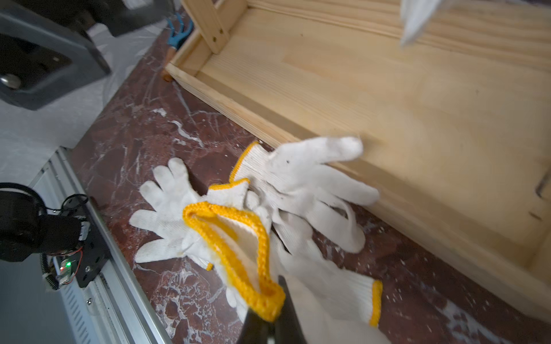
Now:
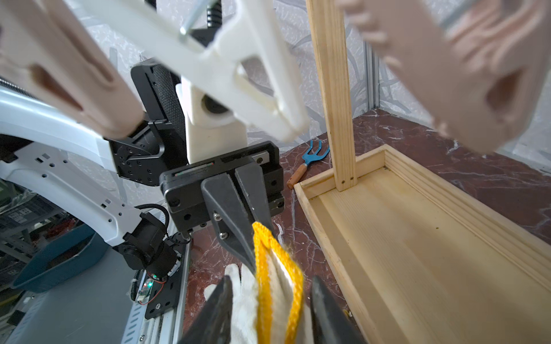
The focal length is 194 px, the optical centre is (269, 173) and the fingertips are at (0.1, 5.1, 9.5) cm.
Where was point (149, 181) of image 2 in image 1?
out of view
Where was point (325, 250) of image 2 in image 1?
[225, 108]
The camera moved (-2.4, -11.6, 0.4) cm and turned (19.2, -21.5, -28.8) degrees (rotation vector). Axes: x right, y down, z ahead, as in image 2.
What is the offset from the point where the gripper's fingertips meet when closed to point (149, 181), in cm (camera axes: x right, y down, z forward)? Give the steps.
Match in image 1: out of view, so can't triangulate
Depth ≈ 23.4 cm
Right of the camera = (x - centre x) * depth / focal length = (149 - 269) * 23.4 / 194 = -14.5 cm
Down from the camera = (y - centre y) * depth / focal length = (181 - 173) * 23.4 / 194 = 1.0 cm
Offset = (right, down, depth) - fingertips = (-14.5, 1.0, 23.4) - (0.1, 5.1, 9.5) = (-14.6, -4.1, 13.9) cm
If I closed now, would that point be between the fingertips? no
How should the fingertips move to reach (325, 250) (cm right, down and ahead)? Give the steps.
Match in image 1: (225, 108)
Lens distortion: small, but non-square pixels can throw off triangulation
Depth ≈ 32.3 cm
Right of the camera ≈ 9.3 cm
Down from the camera ≈ 12.1 cm
Offset = (right, down, depth) - fingertips = (9.3, 12.1, 32.3) - (0.1, 5.1, 9.5) = (9.2, 7.0, 22.8) cm
If I closed now, would that point be between the fingertips? no
